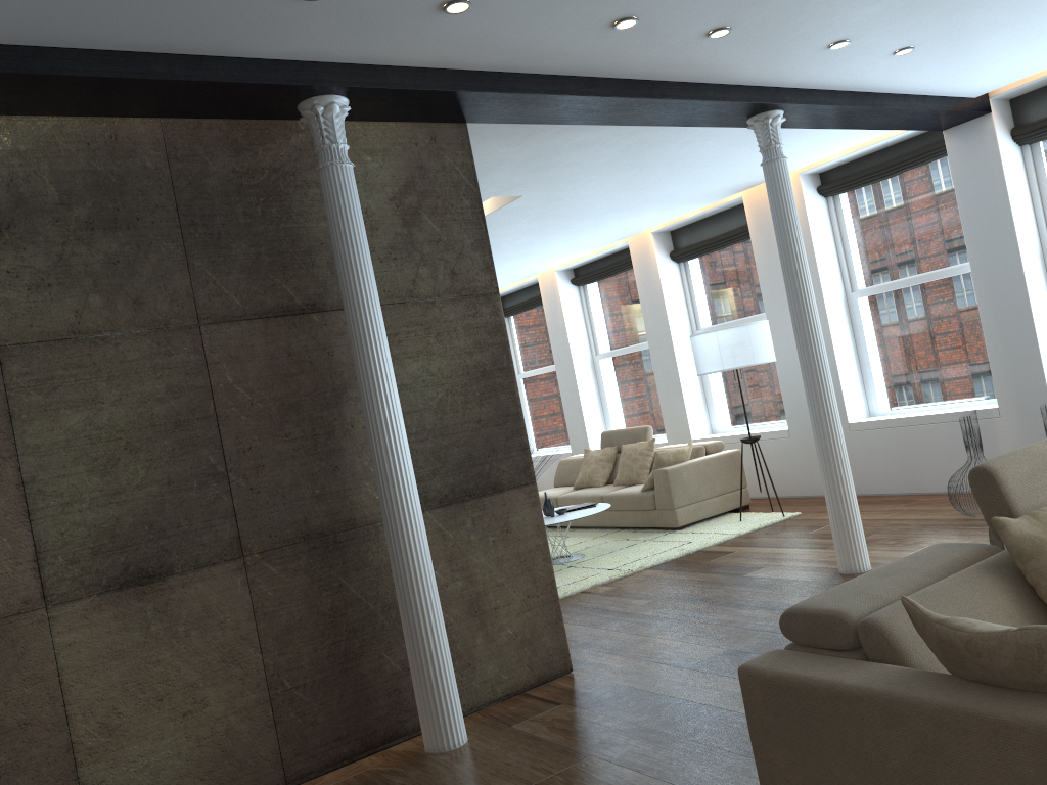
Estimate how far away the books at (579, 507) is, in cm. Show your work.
Endpoints: (556, 511), (596, 503)
True span ~ 36.8 cm
Apparent span = sqrt((596 - 556)**2 + (511 - 503)**2) = 41 px
Focal length ~ 910 px
Depth = focal length * true span / apparent span = 910 * 36.8 / 41 = 816.8 cm
